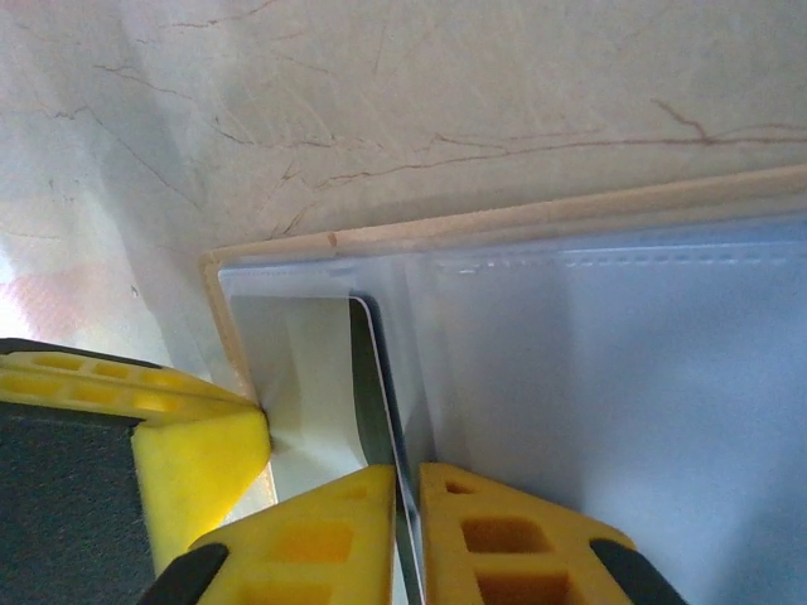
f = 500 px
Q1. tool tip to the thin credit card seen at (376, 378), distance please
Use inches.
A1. 0.9 inches

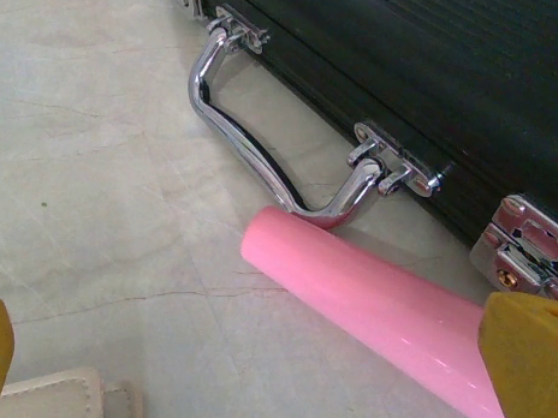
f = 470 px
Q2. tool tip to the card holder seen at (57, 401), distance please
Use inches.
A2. 3.5 inches

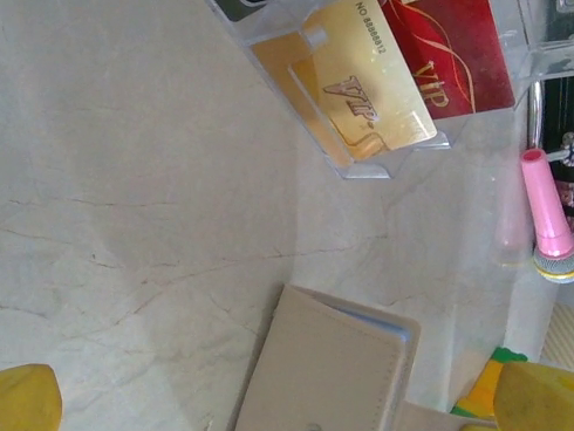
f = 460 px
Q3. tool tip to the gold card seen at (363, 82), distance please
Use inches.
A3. 5.9 inches

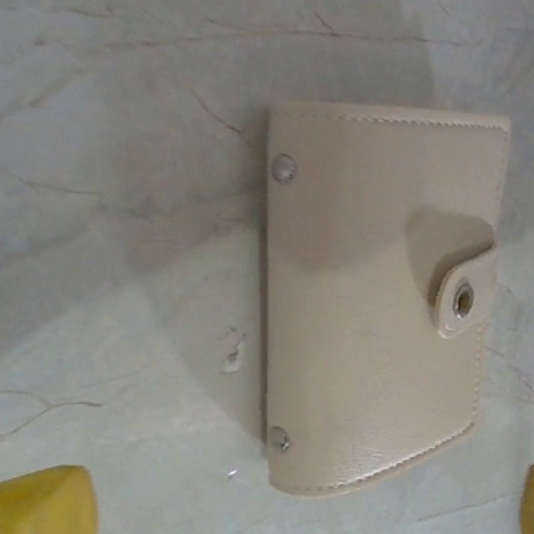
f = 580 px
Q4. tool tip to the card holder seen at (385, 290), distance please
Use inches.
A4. 2.8 inches

